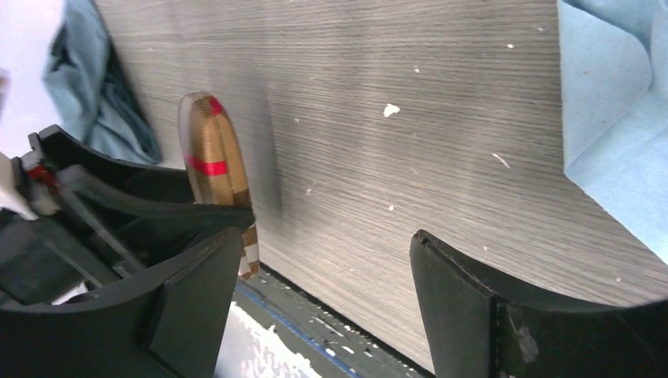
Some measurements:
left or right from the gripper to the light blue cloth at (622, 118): right
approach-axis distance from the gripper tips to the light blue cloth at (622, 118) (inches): 0.6
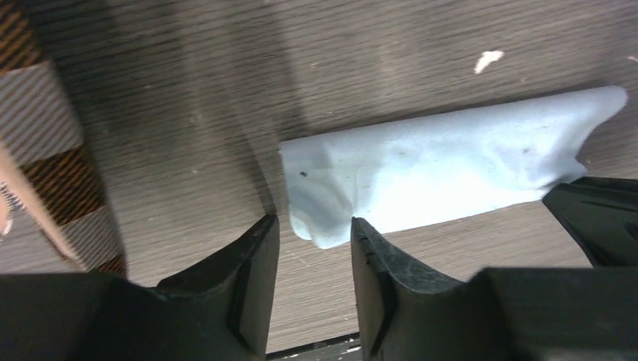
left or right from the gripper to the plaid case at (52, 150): left
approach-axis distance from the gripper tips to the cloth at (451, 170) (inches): 0.5
